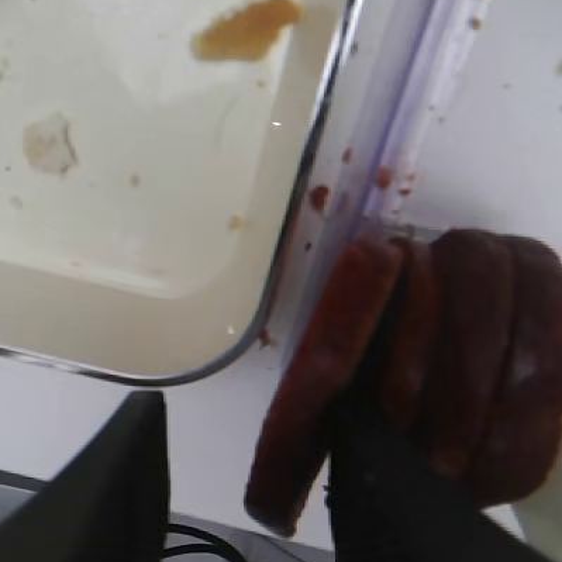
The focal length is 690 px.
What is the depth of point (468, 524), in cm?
7.9
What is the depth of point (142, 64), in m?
0.151
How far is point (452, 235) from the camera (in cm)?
12.8
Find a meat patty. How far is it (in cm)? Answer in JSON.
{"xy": [293, 445], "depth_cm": 11.8}
